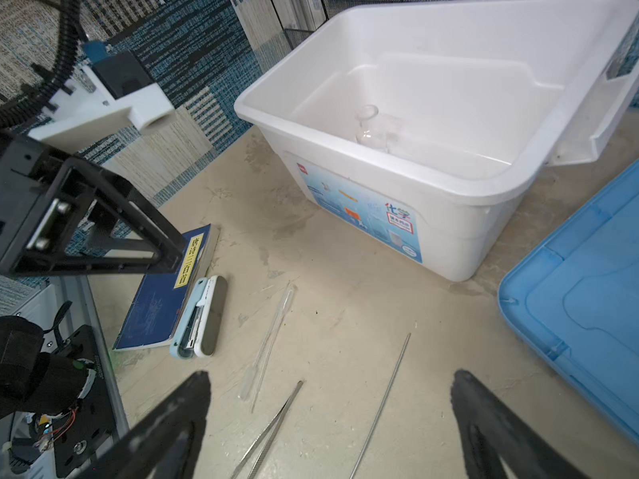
Query: Given point column 528, row 103 and point column 111, row 145, return the one farther from the camera.
Result: Of point column 528, row 103 and point column 111, row 145, the one with the larger depth is point column 111, row 145.
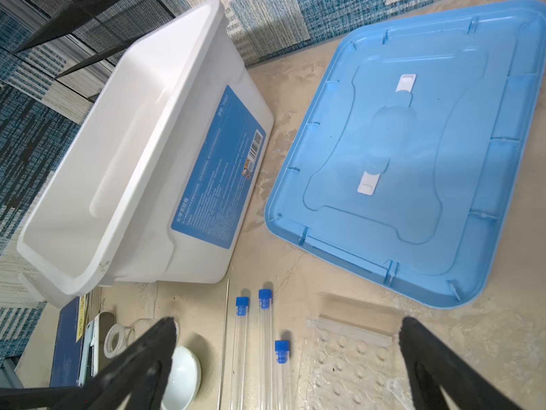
Query: Given point column 190, row 104 and point column 86, row 246, return the one farther from the camera.
Result: Of point column 190, row 104 and point column 86, row 246, the one with the larger depth is point column 86, row 246.
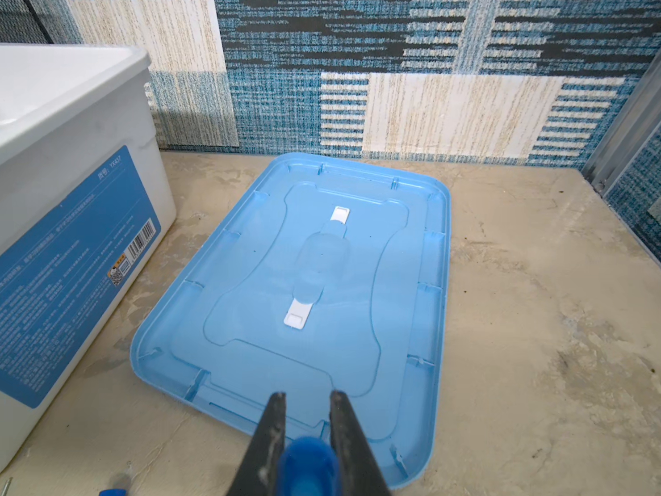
Query: Given point column 135, row 16 and point column 140, row 57, return the one farther from the camera.
Result: Of point column 135, row 16 and point column 140, row 57, the one with the larger depth is point column 135, row 16.
